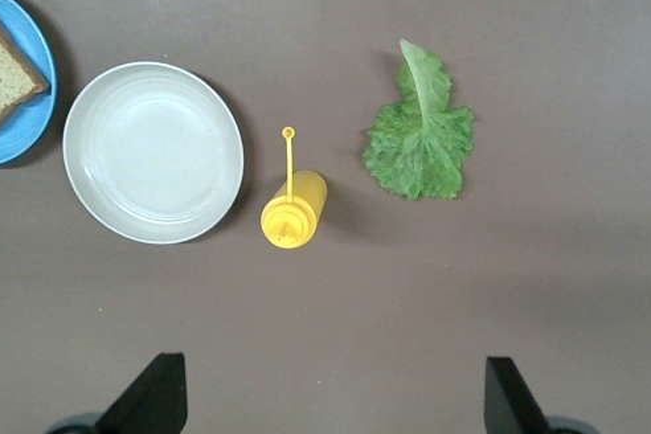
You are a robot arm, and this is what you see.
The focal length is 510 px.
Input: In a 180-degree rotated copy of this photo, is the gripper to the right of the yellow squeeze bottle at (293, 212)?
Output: no
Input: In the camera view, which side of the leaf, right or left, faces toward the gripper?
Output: left
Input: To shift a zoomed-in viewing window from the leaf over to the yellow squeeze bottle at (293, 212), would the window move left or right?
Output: left
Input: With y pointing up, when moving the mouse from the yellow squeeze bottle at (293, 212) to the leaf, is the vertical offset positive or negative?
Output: positive
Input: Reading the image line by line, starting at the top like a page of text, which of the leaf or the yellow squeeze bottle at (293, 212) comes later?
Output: the yellow squeeze bottle
